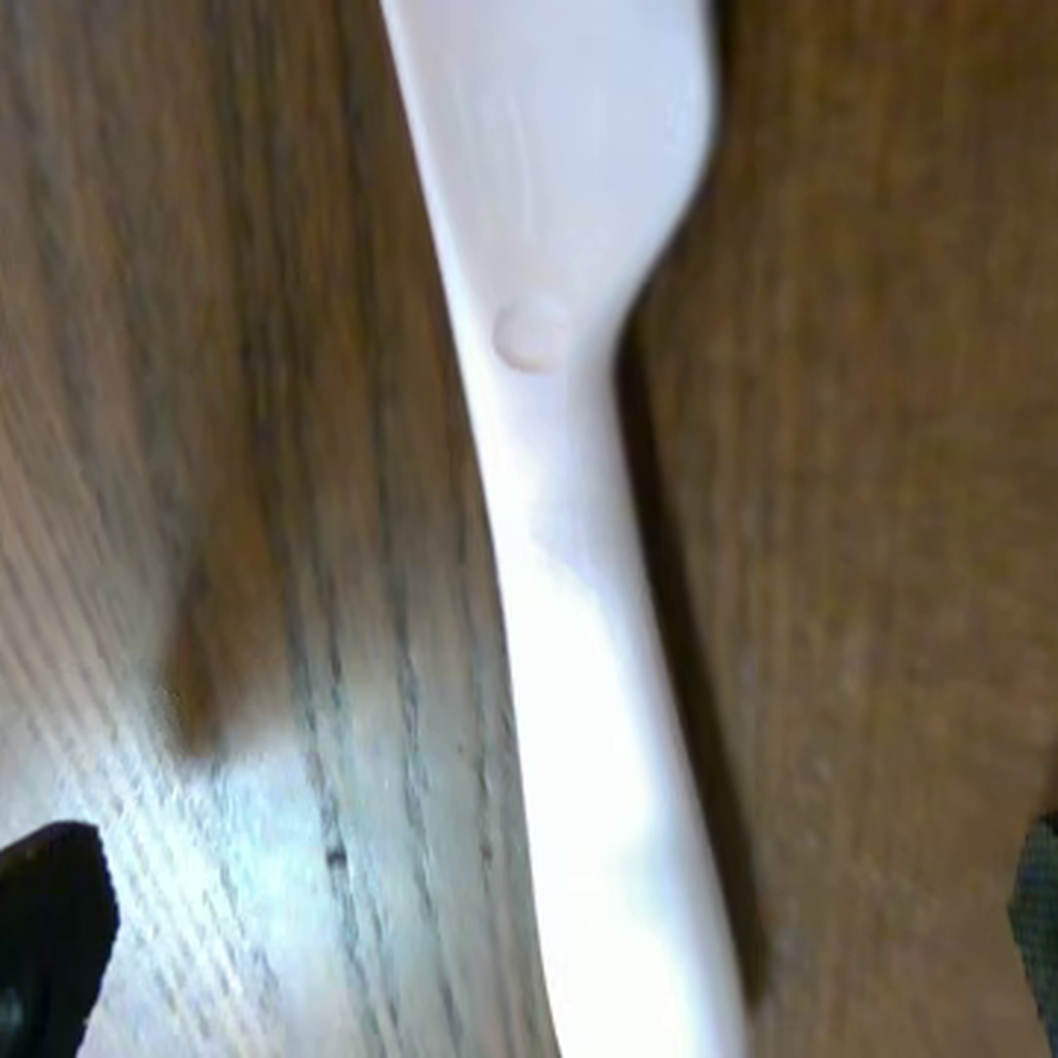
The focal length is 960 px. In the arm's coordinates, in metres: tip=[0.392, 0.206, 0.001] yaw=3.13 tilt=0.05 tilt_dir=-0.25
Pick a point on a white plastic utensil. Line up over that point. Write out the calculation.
White plastic utensil: pixel (583, 589)
Where the gripper would land: (566, 819)
Gap right in the picture ≈ 0.002 m
Gap up in the picture ≈ 0.028 m
Picture right, in the arm's axes = (cos(yaw), sin(yaw)) = (cos(3.13), sin(3.13)) = (-1.000, 0.012)
Picture up, in the arm's axes = (-sin(yaw), cos(yaw)) = (-0.012, -1.000)
Move = gap right · picture right + gap up · picture up = 0.002 · (-1.000, 0.012) + 0.028 · (-0.012, -1.000) = (-0.002, -0.028) m
Goal = tip + move = (0.392, 0.206) + (-0.002, -0.028) = (0.390, 0.178) m
Distance to move = √((-0.002)² + (-0.028)²) = 0.028 m
Lined up to begin with (within 0.02 m)? 0.028 ≥ 0.02, so no
